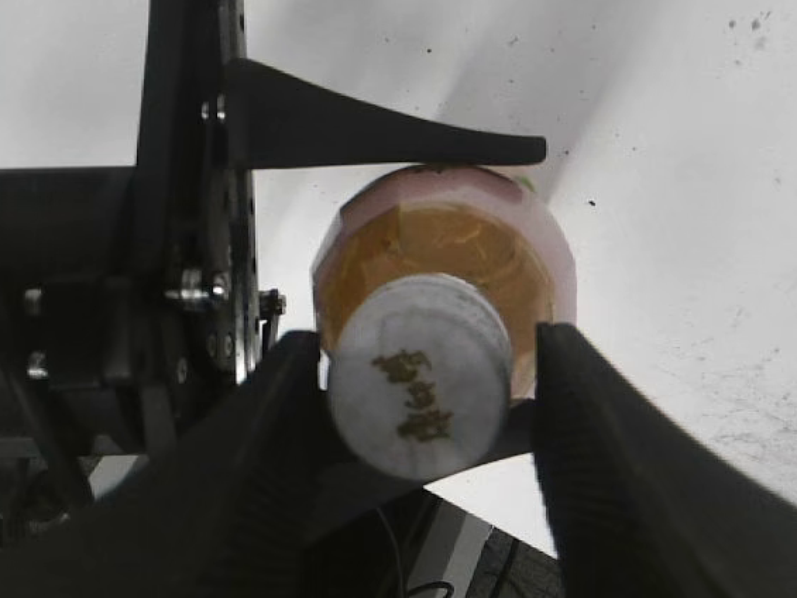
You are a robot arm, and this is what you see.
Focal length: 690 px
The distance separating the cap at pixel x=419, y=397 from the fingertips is 13 millimetres.
